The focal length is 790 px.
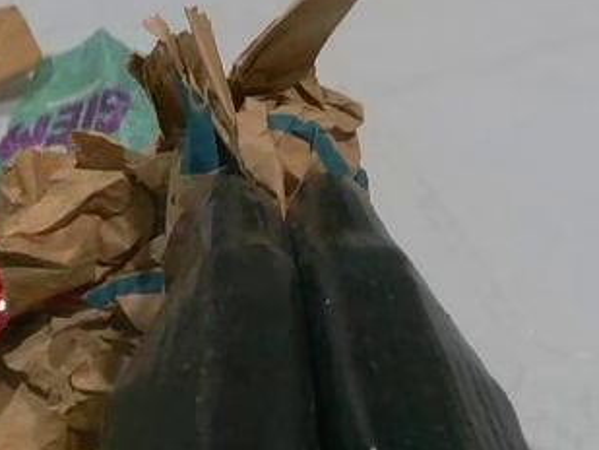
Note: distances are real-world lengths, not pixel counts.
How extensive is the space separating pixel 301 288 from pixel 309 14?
0.055m

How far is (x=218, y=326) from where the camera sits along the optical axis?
6.5 centimetres

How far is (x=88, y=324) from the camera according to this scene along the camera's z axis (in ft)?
0.421

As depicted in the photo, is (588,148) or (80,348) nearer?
(80,348)

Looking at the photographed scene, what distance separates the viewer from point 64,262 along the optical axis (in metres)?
0.126

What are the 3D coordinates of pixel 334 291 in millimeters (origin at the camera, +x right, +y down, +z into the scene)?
(3, 6, 71)

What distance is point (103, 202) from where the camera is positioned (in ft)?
0.426

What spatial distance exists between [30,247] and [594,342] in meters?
0.121

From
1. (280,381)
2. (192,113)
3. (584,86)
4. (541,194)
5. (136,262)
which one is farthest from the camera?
(584,86)

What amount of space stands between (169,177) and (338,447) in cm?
6.7

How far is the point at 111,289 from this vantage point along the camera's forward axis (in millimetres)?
124

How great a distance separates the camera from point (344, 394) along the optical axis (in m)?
0.063

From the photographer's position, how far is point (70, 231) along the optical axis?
0.128 m

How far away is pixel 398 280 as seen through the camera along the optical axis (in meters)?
0.072

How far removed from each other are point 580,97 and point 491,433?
8.16 inches

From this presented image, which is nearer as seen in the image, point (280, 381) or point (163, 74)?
point (280, 381)

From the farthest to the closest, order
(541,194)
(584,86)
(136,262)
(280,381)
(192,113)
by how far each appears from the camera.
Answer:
(584,86)
(541,194)
(136,262)
(192,113)
(280,381)

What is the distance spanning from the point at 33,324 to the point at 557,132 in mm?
164

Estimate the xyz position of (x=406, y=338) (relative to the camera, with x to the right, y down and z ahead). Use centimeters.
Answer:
(0.9, 0.9, 6.6)

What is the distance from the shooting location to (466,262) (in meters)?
0.198

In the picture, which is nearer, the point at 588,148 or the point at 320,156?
the point at 320,156

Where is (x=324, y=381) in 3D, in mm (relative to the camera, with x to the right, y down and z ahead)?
(2, 13, 65)

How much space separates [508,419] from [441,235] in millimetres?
138
